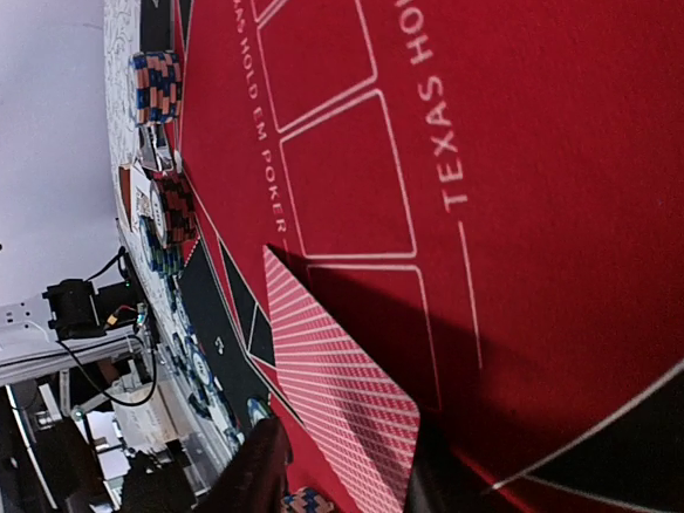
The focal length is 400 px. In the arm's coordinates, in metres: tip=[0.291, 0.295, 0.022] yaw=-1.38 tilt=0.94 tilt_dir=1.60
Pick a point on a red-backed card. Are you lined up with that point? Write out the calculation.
Red-backed card: at (337, 403)
Spot straight below the gripper: (357, 423)
Gap right in the picture ≈ -0.012 m
Gap up in the picture ≈ -0.002 m
Picture right, in the arm's axes = (cos(yaw), sin(yaw)) = (cos(-1.38), sin(-1.38)) = (0.190, -0.982)
Picture up, in the arm's axes = (-sin(yaw), cos(yaw)) = (0.982, 0.190)
Move = gap right × picture right + gap up × picture up = -0.012 × (0.190, -0.982) + (-0.002) × (0.982, 0.190) = (-0.004, 0.011) m
Goal = tip + move = (0.291, 0.295) + (-0.004, 0.011) = (0.287, 0.306) m
Length of the move = √((-0.004)² + 0.011²) = 0.012 m
Lined up (within 0.02 m)? 0.012 < 0.02, so yes
